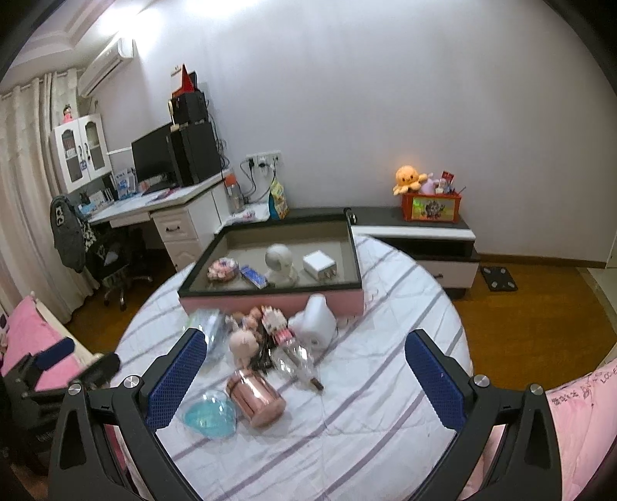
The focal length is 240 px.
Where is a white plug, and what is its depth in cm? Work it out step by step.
Position in the image: (319, 265)
Opposite edges: (306, 255), (333, 277)
Apparent size = sqrt((333 - 306)^2 + (277 - 255)^2) = 35 px
Physical size: about 6.2 cm
Depth = focal length * physical size / apparent size = 240 * 6.2 / 35 = 42.5 cm
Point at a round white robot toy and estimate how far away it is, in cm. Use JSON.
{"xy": [280, 264], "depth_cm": 36.2}
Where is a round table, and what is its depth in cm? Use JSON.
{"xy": [386, 385], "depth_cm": 22.8}
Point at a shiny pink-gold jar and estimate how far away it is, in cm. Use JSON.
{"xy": [255, 397], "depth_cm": 20.4}
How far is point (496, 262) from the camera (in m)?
1.369
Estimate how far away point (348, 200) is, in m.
1.446
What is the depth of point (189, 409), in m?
0.220
